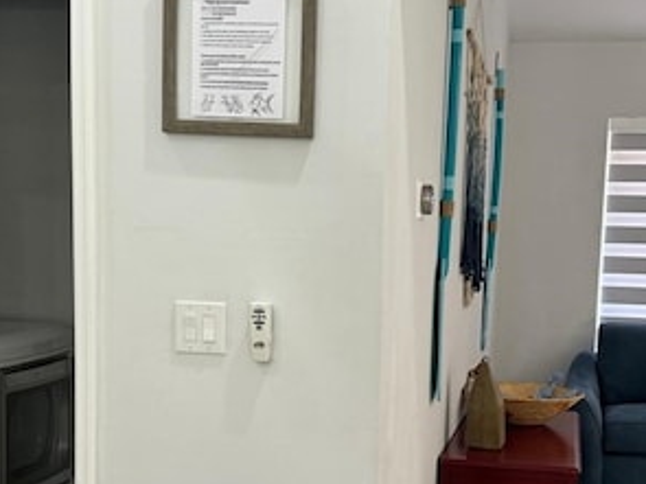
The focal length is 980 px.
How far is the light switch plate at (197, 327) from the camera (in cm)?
221.1
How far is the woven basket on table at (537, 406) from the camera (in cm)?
388.9
